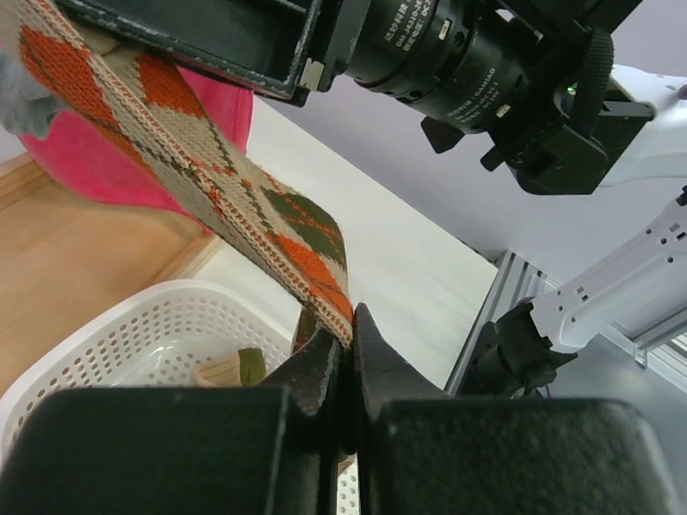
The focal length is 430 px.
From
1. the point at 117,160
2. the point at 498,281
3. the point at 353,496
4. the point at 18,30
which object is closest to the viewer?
the point at 18,30

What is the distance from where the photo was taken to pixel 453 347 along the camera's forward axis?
62.6 centimetres

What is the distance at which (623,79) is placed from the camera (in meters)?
0.243

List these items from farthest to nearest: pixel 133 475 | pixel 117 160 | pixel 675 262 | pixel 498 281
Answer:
1. pixel 498 281
2. pixel 117 160
3. pixel 675 262
4. pixel 133 475

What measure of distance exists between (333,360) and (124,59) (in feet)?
0.321

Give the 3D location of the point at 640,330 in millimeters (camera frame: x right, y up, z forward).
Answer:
(550, -136, 782)

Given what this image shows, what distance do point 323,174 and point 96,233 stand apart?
1.245 feet

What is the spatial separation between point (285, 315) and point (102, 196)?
269mm

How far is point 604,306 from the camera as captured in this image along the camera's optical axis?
1.435 ft

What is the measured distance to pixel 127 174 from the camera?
515 mm

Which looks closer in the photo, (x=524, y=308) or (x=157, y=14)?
(x=157, y=14)

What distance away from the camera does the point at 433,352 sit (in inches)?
23.92

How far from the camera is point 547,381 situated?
51.5 cm

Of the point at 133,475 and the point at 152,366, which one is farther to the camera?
the point at 152,366

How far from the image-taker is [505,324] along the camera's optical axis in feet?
1.741

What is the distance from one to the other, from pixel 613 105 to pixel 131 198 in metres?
0.521

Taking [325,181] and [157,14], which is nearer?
[157,14]

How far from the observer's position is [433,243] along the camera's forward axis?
760mm

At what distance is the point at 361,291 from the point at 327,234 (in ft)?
1.609

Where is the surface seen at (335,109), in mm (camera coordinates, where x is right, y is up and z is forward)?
(-16, 288, 838)

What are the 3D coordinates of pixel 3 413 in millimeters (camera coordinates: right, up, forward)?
(-250, -115, 318)

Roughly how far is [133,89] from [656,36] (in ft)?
2.181

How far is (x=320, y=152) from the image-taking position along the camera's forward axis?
81.1cm
